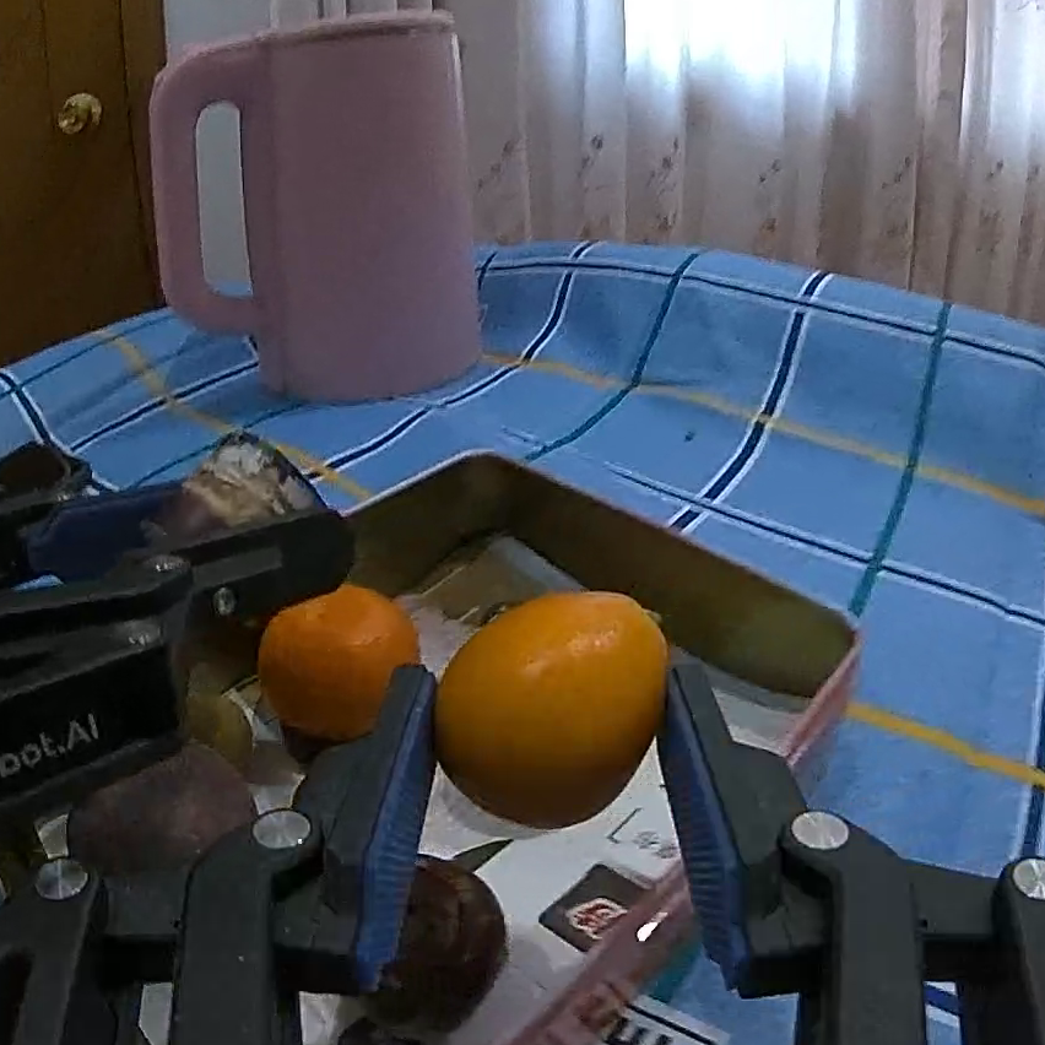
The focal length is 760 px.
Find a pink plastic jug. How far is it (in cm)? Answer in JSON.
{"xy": [352, 108], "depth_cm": 33.8}
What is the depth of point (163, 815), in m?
0.133
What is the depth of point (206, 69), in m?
0.308
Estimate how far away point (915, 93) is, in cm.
108.4
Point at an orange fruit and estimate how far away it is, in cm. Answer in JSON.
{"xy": [550, 700], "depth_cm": 10.4}
